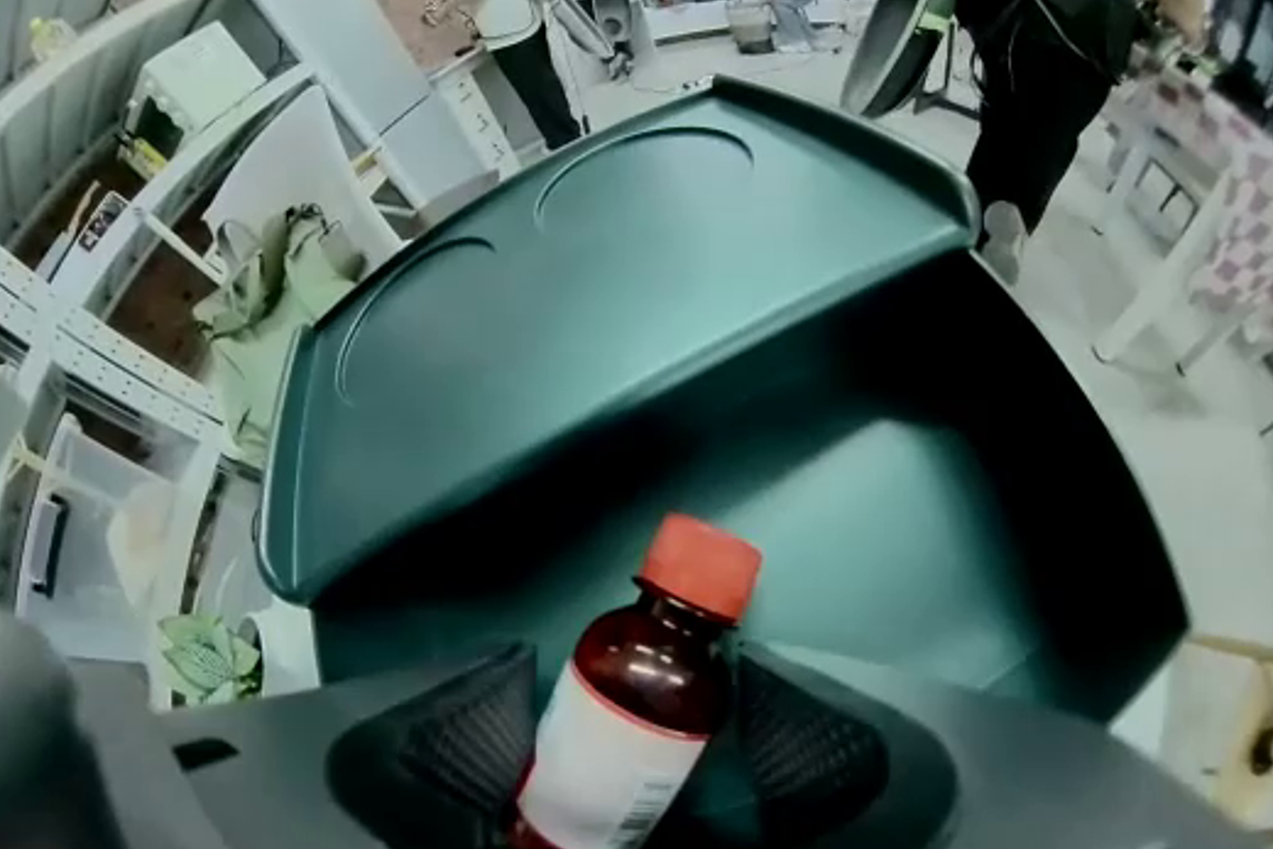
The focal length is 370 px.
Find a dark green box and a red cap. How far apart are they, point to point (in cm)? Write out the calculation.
Dark green box: at (938, 519), depth: about 10.3 cm
Red cap: at (698, 561), depth: about 9.1 cm
Gap across the image: about 8.6 cm
Depth gap = 10.3 - 9.1 = 1.2 cm
Distance = sqrt(gap across the image^2 + depth gap^2) = sqrt(8.6^2 + 1.2^2) = 8.7 cm
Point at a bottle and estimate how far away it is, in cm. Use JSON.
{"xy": [615, 727], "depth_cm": 7.3}
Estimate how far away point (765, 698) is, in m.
0.08
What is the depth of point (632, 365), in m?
0.09
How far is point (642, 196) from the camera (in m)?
0.11
